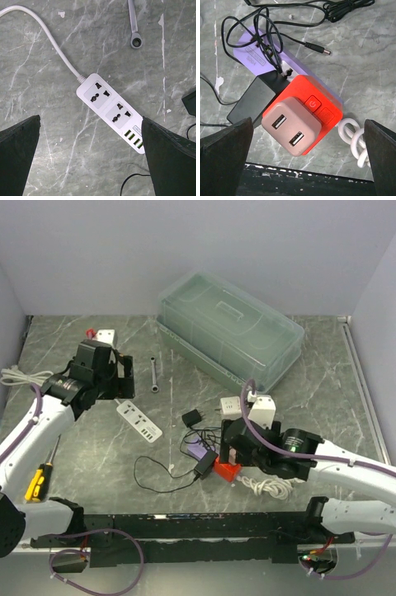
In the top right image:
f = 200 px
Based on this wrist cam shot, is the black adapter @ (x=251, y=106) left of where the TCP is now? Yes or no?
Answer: yes
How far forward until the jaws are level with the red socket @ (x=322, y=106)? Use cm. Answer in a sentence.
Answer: In the pointing direction, the distance still to close between the jaws and the red socket @ (x=322, y=106) is 2.6 centimetres.
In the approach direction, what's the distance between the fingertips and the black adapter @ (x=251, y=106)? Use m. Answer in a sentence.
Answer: Depth-wise, along the approach, the black adapter @ (x=251, y=106) lies in front of the fingers by 0.048 metres.
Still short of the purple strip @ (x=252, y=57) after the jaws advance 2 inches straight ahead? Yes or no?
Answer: yes
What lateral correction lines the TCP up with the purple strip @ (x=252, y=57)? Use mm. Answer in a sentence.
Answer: The off-center distance of the purple strip @ (x=252, y=57) from the gripper centerline is 77 millimetres to the left.
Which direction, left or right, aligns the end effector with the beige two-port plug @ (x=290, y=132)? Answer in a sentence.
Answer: Relative to the gripper, the beige two-port plug @ (x=290, y=132) is on the left.
